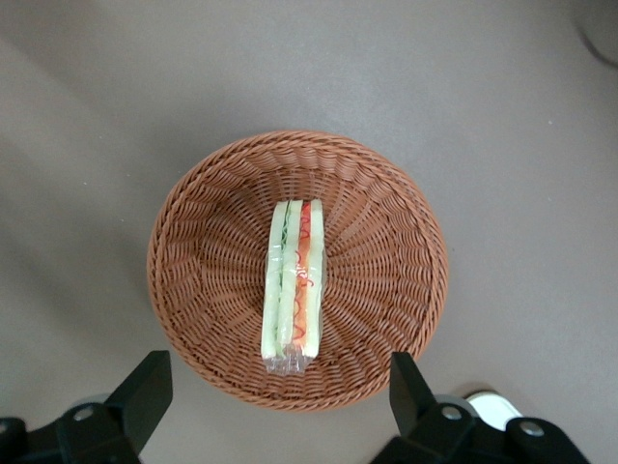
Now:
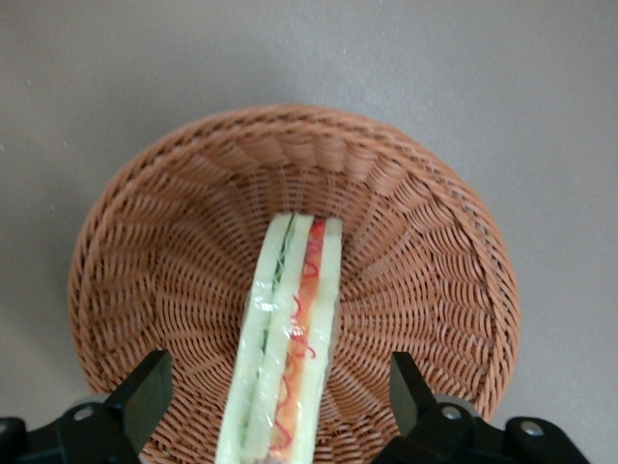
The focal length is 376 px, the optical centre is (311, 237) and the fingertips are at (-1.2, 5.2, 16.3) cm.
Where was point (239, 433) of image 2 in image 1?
[273, 333]
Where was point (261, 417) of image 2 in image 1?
[285, 321]
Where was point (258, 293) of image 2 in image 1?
[272, 252]
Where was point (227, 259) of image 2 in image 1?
[248, 238]
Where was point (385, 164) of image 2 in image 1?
[343, 160]
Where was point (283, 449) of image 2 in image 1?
[300, 338]
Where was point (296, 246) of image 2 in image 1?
[293, 220]
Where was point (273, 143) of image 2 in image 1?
[270, 156]
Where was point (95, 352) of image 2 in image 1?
[168, 312]
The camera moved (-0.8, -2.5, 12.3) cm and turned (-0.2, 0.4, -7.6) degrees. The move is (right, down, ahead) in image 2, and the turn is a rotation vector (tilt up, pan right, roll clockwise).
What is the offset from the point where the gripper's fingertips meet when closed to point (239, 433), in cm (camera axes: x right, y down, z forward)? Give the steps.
Same point in image 1: (273, 333)
Lens distortion: small
Corrected for the turn = (273, 333) rotated by (0.2, -0.4, 7.6) degrees = (258, 326)
Shift in y = 326 − 433 = -107 px
Pixels from centre = 326 − 237 = 89 px
Depth = (focal length × move down − pixels from centre × move ahead) / shift = (376 × (-2.5) − 89 × 12.3) / (-107) = (-940 − 1094.7) / (-107) = -2034.7 / (-107) = 19.0 cm
Right of the camera = (x − centre x) × depth / focal length = (239 − 311) × 19.0 / 376 = -3.6 cm
Down from the camera = (y − centre y) × depth / focal length = (433 − 237) × 19.0 / 376 = 9.9 cm
Offset = (right, down, depth) − fingertips = (-3.6, 9.9, 19.0) − (-1.2, 5.2, 16.3) = (-2.4, 4.7, 2.7) cm
If I closed now, would that point be between the fingertips? no
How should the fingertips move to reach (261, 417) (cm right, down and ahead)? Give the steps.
Same point in image 1: (285, 321)
Lens distortion: small
Corrected for the turn = (285, 321) rotated by (0.2, -0.4, 7.6) degrees = (272, 315)
Shift in y = 315 − 417 = -102 px
Pixels from centre = 315 − 237 = 78 px
Depth = (focal length × move down − pixels from centre × move ahead) / shift = (376 × (-2.5) − 78 × 12.3) / (-102) = (-940 − 959.4) / (-102) = -1899.4 / (-102) = 18.6 cm
Right of the camera = (x − centre x) × depth / focal length = (261 − 311) × 18.6 / 376 = -2.5 cm
Down from the camera = (y − centre y) × depth / focal length = (417 − 237) × 18.6 / 376 = 8.9 cm
Offset = (right, down, depth) − fingertips = (-2.5, 8.9, 18.6) − (-1.2, 5.2, 16.3) = (-1.3, 3.7, 2.3) cm
If I closed now, would that point be between the fingertips? no
